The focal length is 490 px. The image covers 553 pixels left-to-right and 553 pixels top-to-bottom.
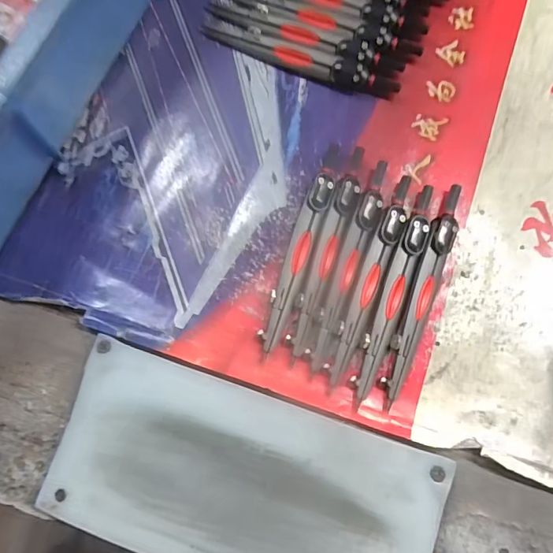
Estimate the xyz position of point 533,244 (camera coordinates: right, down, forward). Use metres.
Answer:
(0.149, -0.019, 0.286)

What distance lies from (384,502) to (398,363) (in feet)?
0.231

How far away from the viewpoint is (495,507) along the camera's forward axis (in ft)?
0.839

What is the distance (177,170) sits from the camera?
299 mm

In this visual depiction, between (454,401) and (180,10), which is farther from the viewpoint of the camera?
(180,10)

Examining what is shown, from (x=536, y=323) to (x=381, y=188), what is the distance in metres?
0.115

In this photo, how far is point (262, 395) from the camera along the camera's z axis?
0.871ft

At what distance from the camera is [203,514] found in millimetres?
248

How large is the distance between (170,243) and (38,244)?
0.078 metres

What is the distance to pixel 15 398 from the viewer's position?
0.269 meters

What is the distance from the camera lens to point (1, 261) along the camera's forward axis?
281 mm

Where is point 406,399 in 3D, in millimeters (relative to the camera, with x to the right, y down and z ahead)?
(70, 66, 264)

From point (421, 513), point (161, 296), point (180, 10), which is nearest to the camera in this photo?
point (421, 513)

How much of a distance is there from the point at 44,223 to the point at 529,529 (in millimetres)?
314

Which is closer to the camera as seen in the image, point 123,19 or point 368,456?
point 368,456

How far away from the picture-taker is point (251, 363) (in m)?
0.269

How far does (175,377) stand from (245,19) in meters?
0.230

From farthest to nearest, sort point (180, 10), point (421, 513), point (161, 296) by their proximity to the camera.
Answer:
point (180, 10) → point (161, 296) → point (421, 513)

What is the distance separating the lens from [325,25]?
31.3cm

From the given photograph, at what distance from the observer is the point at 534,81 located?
0.310m

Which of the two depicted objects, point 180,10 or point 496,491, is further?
point 180,10

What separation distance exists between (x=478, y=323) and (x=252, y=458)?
0.472 feet

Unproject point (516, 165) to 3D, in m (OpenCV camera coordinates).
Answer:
(0.144, -0.067, 0.296)
